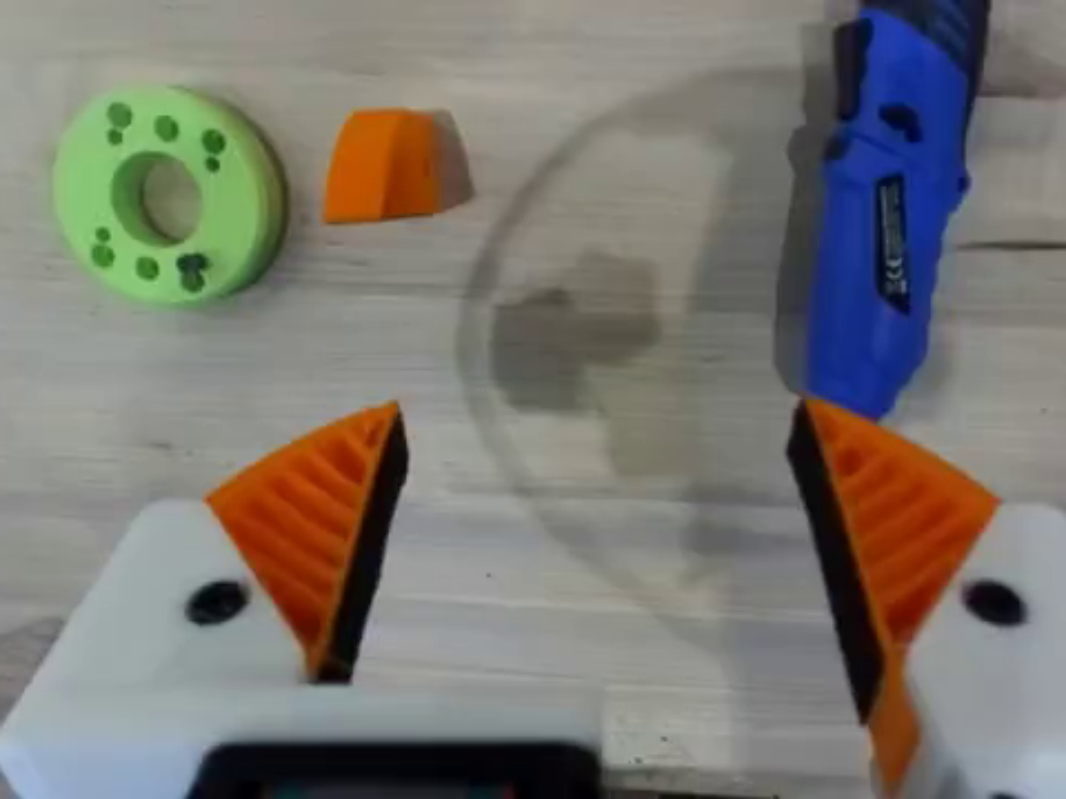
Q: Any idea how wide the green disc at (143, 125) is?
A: 9.1 centimeters.
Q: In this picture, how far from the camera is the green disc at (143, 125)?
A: 32.2 centimeters.
